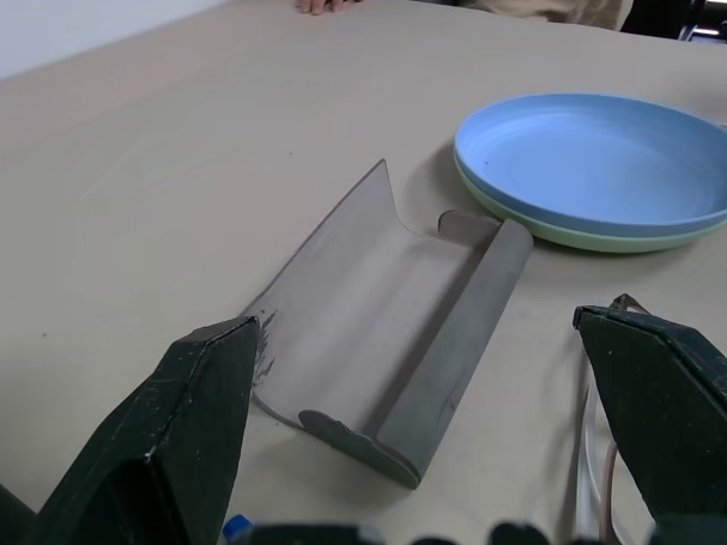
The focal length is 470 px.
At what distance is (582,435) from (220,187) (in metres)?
0.28

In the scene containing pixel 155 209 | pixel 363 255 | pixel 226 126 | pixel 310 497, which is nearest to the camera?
pixel 310 497

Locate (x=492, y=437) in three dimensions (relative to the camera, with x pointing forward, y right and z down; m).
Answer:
(0.206, 0.057, 0.073)

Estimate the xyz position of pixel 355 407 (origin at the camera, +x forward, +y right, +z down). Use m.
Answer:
(0.210, -0.004, 0.061)

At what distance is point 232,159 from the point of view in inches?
14.66

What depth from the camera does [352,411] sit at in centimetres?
20.8

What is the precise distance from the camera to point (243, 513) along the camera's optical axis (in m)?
0.18

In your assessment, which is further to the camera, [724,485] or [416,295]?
[416,295]

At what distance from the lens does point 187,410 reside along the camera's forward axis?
2.62 inches

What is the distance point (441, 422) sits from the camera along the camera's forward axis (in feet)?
0.62

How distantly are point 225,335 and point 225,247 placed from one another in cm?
22.7

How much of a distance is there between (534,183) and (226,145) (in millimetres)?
242

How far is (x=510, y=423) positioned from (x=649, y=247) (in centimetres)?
13.2

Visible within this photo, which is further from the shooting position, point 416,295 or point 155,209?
point 155,209

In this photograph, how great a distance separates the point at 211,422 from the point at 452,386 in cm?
13.9

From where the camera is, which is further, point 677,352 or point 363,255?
point 363,255

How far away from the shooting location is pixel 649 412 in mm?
77

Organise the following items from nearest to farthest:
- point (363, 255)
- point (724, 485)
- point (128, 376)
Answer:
point (724, 485) → point (128, 376) → point (363, 255)

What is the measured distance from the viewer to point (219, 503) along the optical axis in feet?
0.25

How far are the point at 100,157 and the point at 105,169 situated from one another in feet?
0.07

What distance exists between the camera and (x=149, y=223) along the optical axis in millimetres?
322

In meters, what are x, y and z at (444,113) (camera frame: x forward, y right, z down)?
(0.410, 0.071, -0.139)

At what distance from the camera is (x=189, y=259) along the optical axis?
29.5cm
